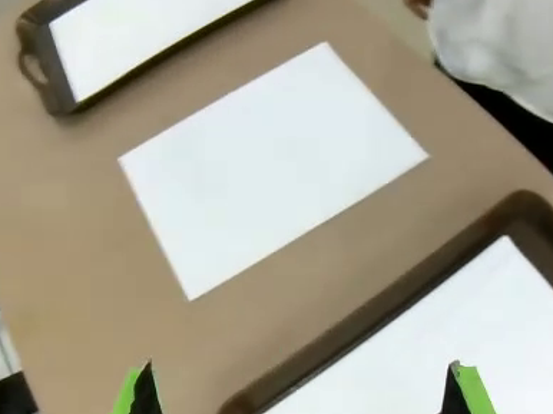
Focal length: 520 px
The longest side of the white paper at [282, 155] is approximately 29.4 centimeters.
Measured from the camera, the farther of the white paper at [282, 155] and the white sheet at [145, 13] is the white sheet.
